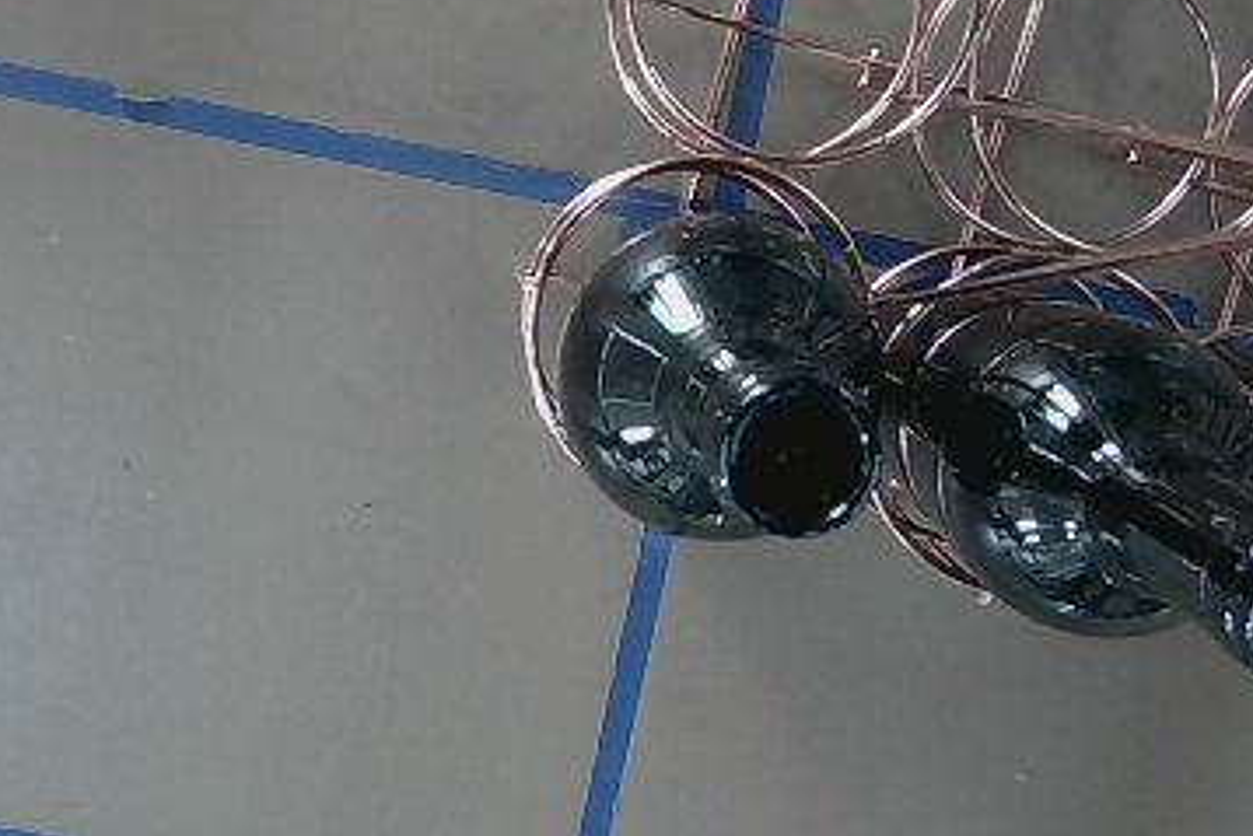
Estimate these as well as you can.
### How wide is the bottle mouths, for grasping purposes?
1) 4 mm 2) 24 mm 3) 13 mm 4) 7 mm
2)

